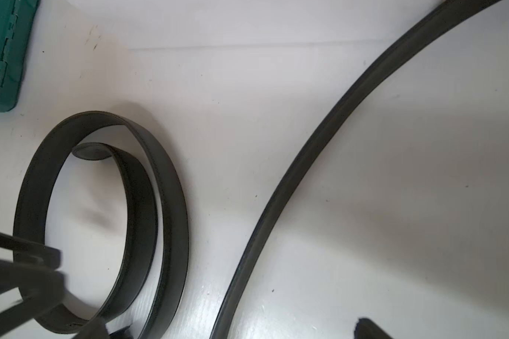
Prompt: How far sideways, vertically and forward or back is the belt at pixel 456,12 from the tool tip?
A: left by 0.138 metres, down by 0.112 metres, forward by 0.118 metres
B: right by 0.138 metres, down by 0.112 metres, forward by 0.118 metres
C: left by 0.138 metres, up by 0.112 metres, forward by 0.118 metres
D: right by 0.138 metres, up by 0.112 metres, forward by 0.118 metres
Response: D

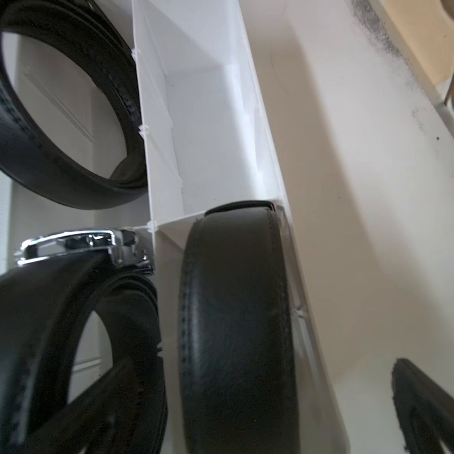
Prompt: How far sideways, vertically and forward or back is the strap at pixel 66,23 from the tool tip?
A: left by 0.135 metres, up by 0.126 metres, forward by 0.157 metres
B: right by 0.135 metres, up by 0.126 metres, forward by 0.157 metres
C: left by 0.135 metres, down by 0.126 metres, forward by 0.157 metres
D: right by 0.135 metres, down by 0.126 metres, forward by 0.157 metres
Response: A

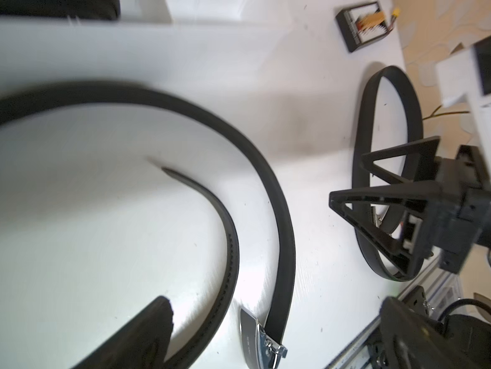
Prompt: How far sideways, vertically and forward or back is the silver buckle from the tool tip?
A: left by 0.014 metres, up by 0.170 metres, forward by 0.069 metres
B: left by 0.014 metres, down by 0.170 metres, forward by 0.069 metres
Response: B

